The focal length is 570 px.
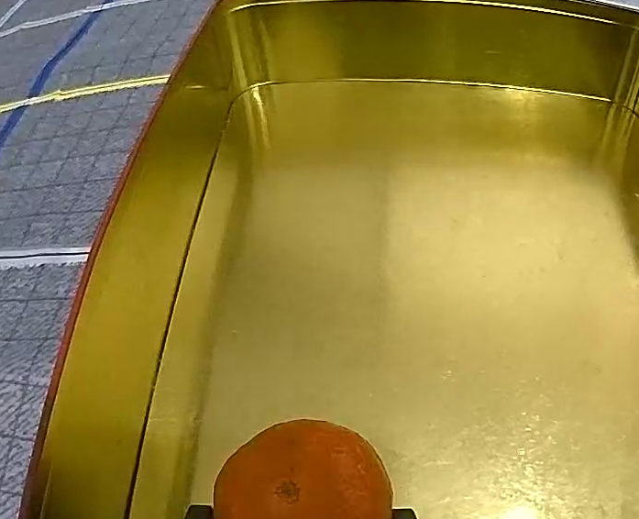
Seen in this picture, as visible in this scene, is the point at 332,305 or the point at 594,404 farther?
the point at 332,305

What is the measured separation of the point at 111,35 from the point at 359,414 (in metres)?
0.271

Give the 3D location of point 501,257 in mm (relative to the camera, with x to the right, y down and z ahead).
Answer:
(57, -2, 170)

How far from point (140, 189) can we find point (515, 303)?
11.0 cm

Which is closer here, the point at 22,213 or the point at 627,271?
the point at 627,271

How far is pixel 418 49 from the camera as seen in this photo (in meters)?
0.214

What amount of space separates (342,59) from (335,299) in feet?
0.361

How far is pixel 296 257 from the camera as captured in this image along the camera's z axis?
17.5 centimetres

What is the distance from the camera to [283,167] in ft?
0.661

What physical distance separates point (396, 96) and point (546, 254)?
0.092 m

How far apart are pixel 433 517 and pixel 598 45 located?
0.190m

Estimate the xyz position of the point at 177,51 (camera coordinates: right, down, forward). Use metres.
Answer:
(-0.071, -0.110, 0.273)

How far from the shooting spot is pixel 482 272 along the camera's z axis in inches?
6.57

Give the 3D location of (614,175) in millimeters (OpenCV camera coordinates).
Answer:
(110, -36, 191)

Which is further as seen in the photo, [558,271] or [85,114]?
[85,114]

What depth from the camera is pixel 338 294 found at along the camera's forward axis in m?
0.166

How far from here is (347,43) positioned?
0.216 m

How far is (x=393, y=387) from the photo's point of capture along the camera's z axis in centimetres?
14.6

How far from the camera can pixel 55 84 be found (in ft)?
0.894

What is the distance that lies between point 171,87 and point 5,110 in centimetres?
16.7

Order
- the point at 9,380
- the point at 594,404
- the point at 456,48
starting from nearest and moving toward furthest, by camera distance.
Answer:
1. the point at 594,404
2. the point at 9,380
3. the point at 456,48

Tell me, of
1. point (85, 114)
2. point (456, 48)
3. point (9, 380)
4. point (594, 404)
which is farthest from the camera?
point (85, 114)

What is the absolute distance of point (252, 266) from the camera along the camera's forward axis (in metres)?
0.174
